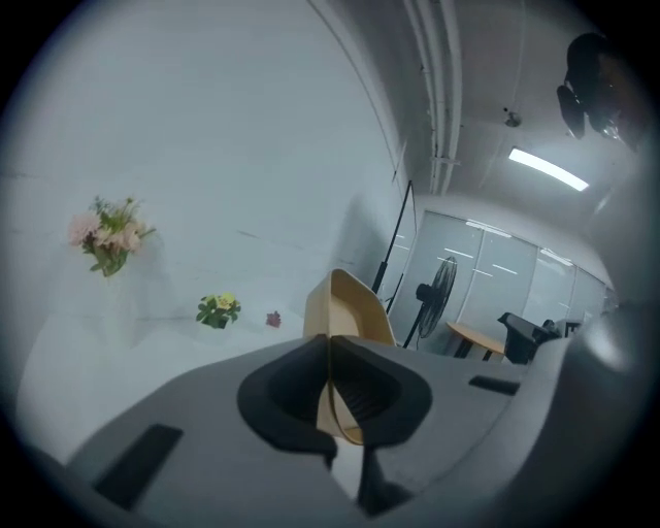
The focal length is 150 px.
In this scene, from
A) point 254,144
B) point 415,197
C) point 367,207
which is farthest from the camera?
point 415,197

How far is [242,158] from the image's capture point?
0.391 metres

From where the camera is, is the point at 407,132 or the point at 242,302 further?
the point at 407,132

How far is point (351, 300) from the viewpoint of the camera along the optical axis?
20.2 cm

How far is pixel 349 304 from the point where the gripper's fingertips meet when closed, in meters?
0.097

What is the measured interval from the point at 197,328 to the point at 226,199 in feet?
1.323

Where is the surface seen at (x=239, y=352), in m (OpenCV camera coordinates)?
(-0.251, 0.266, 0.373)

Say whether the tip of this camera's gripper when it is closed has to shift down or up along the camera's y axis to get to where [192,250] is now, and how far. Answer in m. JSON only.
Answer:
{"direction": "up", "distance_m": 0.080}

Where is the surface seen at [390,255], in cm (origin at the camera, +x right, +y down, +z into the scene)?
(39.9, -2.7, 94.8)

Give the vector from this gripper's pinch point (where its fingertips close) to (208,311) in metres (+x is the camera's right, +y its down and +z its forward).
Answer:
(-0.316, 0.083, 0.226)

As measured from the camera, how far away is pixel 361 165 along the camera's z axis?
930 mm

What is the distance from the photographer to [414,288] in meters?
2.456

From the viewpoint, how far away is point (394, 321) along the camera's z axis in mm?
2541

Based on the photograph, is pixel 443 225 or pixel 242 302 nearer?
pixel 242 302

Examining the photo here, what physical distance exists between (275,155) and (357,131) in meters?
0.623

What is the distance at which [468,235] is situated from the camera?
207.7 cm

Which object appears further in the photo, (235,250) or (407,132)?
(407,132)

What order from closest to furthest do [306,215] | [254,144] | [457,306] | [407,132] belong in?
[254,144]
[306,215]
[407,132]
[457,306]

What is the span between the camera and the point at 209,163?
0.324 metres

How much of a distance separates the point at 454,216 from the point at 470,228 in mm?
356

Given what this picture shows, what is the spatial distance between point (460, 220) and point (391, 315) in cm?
208.0

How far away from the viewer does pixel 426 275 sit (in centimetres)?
237.8

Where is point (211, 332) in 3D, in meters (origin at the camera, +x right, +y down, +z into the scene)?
(-0.354, 0.225, 0.388)

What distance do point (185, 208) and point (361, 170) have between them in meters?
0.993

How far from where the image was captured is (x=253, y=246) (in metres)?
0.529

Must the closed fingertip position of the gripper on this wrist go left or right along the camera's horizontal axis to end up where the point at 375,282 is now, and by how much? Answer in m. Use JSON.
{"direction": "right", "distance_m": 0.291}

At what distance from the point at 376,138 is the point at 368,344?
1.379 m
